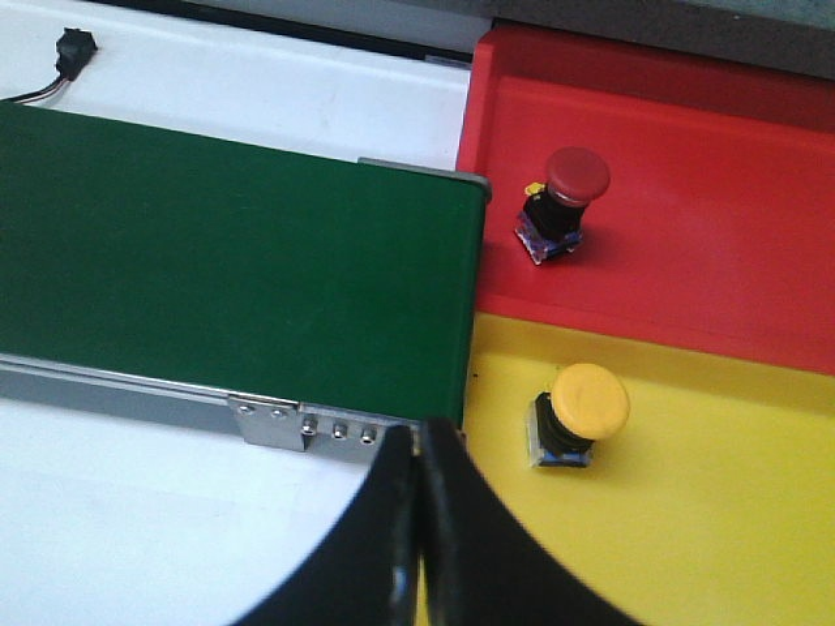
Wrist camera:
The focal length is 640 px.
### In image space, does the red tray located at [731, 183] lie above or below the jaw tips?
Above

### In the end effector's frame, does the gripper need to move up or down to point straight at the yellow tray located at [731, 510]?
Down

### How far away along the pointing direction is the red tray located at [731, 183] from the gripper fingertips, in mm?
384 mm

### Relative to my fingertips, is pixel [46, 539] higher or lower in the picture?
Lower

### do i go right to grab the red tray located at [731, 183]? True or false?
True

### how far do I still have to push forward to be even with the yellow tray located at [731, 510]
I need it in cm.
19.9 cm

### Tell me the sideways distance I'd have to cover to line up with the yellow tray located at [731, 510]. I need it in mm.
Right by 172 mm

